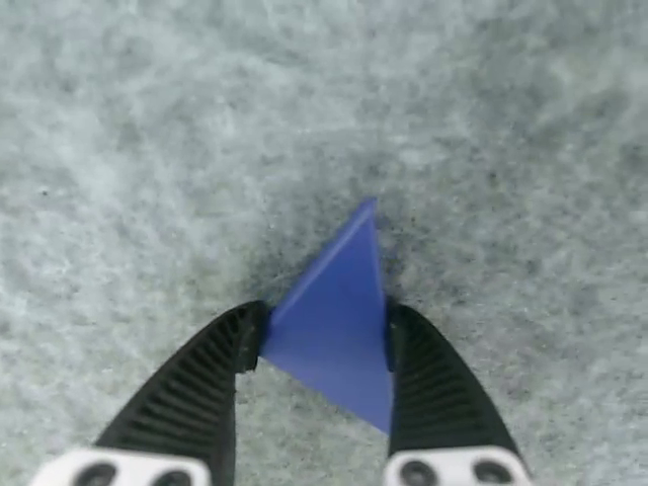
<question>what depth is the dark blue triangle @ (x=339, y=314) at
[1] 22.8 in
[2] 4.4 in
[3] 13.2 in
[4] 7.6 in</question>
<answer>2</answer>
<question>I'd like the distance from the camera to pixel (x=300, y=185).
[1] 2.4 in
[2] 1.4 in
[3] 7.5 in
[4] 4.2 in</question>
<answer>4</answer>
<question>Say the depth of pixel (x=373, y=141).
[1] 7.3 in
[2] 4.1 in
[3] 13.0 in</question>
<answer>2</answer>
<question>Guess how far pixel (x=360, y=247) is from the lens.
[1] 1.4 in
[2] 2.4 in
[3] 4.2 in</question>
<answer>3</answer>
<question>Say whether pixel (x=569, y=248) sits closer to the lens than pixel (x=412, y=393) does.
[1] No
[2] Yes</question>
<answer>1</answer>
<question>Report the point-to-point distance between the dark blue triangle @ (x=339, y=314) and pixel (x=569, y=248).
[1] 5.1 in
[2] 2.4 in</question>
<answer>2</answer>
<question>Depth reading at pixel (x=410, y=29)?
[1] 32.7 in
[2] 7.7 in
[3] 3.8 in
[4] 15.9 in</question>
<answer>3</answer>
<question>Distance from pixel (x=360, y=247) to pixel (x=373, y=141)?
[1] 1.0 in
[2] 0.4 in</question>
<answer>1</answer>
